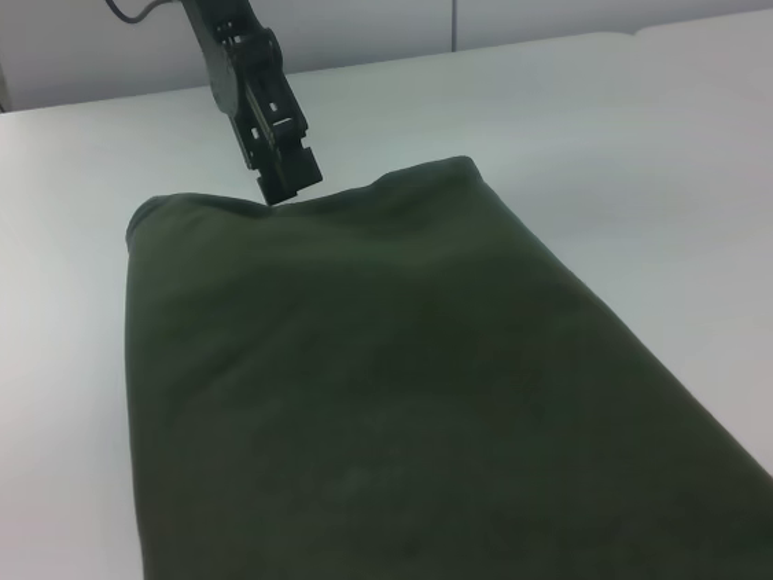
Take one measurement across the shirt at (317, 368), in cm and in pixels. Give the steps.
Physical size: about 22.3 cm
Opposite edges: (127, 368), (666, 368)
Apparent size = 666 - 127 = 539 px
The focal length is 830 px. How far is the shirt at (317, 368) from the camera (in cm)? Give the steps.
Depth = focal length * physical size / apparent size = 830 * 22.3 / 539 = 34.3 cm
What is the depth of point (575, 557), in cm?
26.7
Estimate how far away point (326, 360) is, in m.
0.36
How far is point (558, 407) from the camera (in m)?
0.33
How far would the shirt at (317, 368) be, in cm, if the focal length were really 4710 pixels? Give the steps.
Depth = focal length * physical size / apparent size = 4710 * 22.3 / 539 = 194.9 cm
